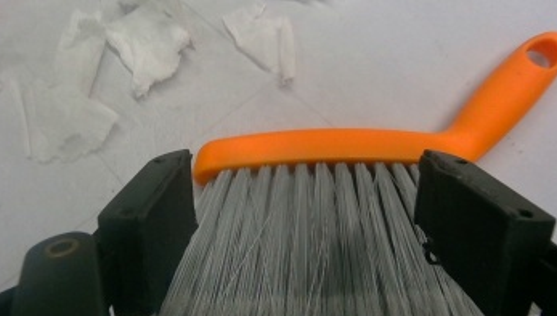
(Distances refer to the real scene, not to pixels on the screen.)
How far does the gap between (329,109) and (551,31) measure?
148mm

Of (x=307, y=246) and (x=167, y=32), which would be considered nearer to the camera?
(x=307, y=246)

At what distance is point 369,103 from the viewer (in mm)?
180

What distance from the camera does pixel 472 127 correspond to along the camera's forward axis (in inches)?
6.24

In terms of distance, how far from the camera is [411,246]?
0.122 m

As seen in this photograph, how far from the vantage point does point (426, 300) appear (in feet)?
0.406

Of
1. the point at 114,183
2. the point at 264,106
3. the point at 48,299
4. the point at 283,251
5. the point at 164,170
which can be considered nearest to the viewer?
the point at 48,299

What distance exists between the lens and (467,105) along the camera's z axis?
168 mm

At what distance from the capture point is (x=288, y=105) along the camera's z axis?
0.584ft

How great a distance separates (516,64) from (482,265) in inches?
5.68

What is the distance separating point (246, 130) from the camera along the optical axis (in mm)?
171

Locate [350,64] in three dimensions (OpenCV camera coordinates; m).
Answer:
(0.039, -0.051, 0.191)

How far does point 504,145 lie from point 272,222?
123 mm

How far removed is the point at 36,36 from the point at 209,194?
14.7 cm

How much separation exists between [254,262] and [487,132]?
0.118 m

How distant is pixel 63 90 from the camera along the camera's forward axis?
0.571 ft

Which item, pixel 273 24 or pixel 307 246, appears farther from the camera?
pixel 273 24

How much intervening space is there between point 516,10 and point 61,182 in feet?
0.889

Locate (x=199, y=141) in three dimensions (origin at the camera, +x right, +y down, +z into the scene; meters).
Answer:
(-0.038, -0.008, 0.167)

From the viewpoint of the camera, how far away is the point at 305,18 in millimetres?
205

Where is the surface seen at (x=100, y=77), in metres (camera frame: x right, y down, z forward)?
(-0.093, -0.042, 0.179)

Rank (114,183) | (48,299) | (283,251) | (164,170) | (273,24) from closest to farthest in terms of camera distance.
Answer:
(48,299) → (164,170) → (283,251) → (114,183) → (273,24)
